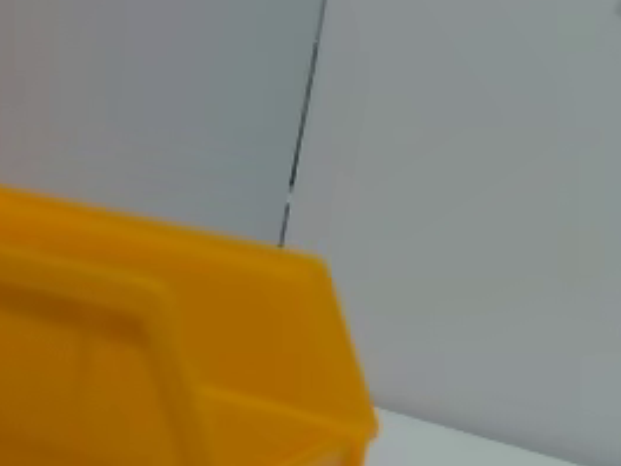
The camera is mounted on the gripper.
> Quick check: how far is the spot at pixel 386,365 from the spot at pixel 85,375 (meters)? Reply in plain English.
0.459 meters or so.
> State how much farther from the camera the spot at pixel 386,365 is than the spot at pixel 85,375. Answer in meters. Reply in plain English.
0.442 meters, approximately.
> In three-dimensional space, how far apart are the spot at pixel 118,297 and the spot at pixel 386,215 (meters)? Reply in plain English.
roughly 0.462 meters
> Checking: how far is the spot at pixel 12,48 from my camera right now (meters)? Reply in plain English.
Somewhere near 0.662 meters.
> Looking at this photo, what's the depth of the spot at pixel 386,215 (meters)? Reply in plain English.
About 0.888 meters from the camera.
